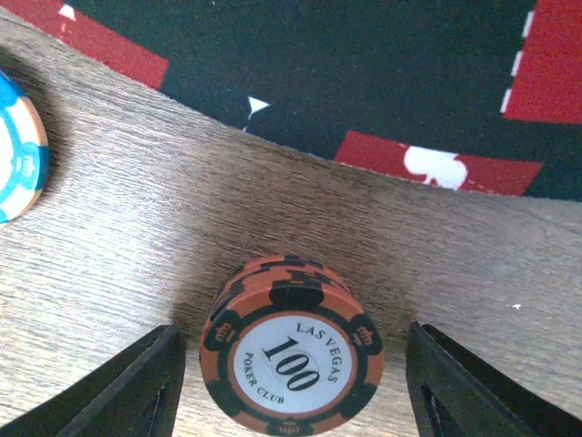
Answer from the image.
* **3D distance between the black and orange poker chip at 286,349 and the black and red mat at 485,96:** 7.0cm
